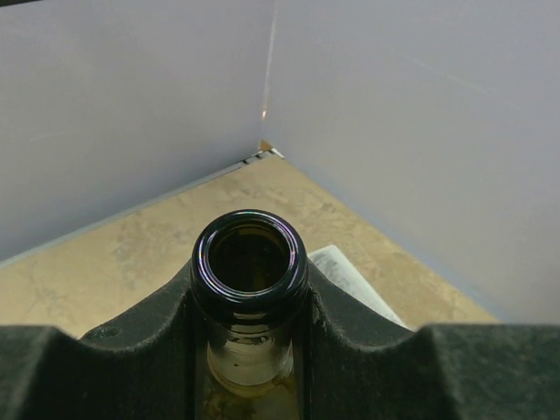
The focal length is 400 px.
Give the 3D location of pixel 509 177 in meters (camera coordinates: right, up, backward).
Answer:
(0.237, 0.033, -0.424)

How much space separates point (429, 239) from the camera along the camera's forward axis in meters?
0.529

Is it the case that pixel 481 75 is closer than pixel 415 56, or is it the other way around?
pixel 481 75

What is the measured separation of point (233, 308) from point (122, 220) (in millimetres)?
481

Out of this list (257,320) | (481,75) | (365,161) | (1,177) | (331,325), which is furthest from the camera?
(365,161)

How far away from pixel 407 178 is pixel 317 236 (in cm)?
14.1

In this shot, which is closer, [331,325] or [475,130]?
[331,325]

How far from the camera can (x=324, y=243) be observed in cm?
54.9

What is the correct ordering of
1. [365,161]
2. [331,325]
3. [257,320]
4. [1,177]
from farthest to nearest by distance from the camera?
[365,161] > [1,177] > [257,320] > [331,325]

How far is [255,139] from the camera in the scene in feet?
2.375

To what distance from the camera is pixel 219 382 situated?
131 mm

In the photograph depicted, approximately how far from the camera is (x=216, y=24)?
21.16 inches

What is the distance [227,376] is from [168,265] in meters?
0.379

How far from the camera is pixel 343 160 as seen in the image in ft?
1.959

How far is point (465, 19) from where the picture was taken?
40.5 centimetres

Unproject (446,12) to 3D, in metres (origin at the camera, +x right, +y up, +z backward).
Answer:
(0.169, 0.202, -0.415)

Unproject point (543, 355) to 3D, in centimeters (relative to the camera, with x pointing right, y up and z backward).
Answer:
(2.2, -1.2, -3.4)

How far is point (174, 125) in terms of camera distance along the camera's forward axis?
1.900ft

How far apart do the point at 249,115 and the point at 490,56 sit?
380 mm

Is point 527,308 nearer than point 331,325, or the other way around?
point 331,325

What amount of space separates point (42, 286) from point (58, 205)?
0.127m

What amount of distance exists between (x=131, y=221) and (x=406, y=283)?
1.235 feet

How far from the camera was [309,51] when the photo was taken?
574 mm
